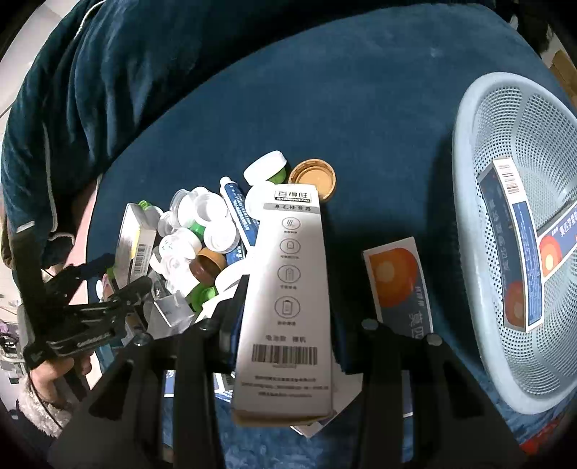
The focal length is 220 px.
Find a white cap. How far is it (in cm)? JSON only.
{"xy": [273, 162], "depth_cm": 19.4}
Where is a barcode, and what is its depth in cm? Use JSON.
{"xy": [265, 354], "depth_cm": 7.4}
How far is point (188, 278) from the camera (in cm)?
18.7
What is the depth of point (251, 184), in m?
0.20
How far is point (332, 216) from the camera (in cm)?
18.0
